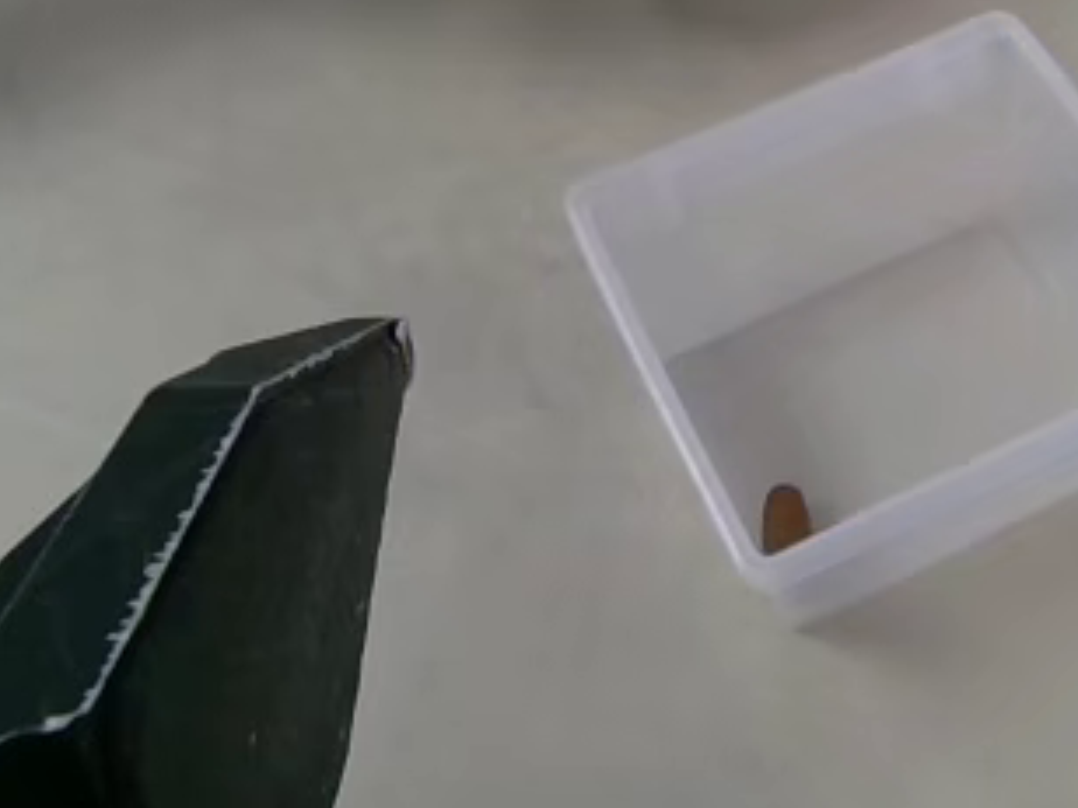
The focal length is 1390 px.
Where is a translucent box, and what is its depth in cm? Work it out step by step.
Location: (904, 320)
Edge pixels: (816, 84), (1028, 514)
Span in the image = √((1028 − 816)² + (514 − 84)²) = 479 px
True span ≈ 8.3 cm
Depth = focal length × true span ÷ span in the image = 1390 × 8.3 ÷ 479 = 24.1 cm
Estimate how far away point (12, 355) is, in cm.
26.6
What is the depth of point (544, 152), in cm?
28.7
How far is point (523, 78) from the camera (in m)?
0.300
